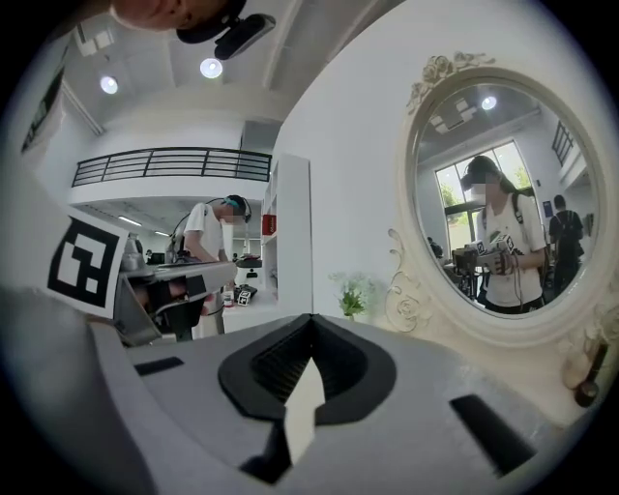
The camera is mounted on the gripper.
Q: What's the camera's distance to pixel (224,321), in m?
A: I'd estimate 0.759 m.
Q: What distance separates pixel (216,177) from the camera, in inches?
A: Pixel (216,177) sits about 112.1 in away.
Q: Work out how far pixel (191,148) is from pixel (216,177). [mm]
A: It comes to 1181 mm.
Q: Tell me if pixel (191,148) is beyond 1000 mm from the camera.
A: yep
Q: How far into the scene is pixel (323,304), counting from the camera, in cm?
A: Approximately 86.0 cm.
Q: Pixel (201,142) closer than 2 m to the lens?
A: nope
